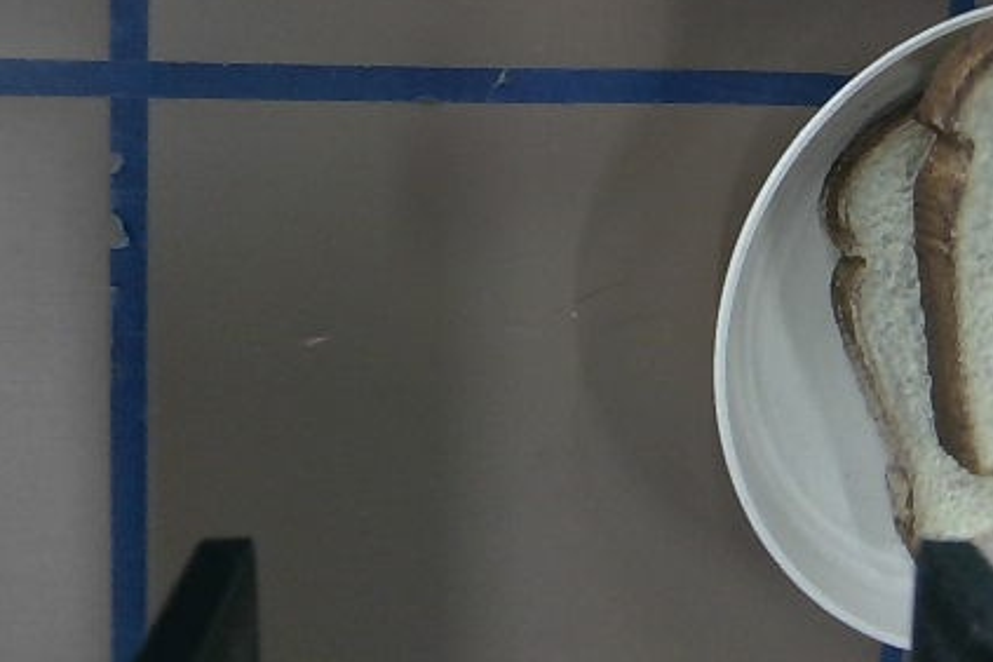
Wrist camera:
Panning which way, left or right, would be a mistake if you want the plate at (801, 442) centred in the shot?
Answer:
Left.
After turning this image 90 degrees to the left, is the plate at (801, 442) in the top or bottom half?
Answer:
Top.
